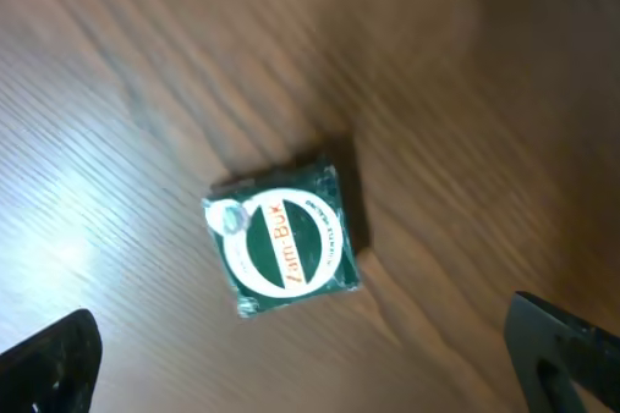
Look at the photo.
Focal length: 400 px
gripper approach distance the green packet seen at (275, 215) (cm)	9
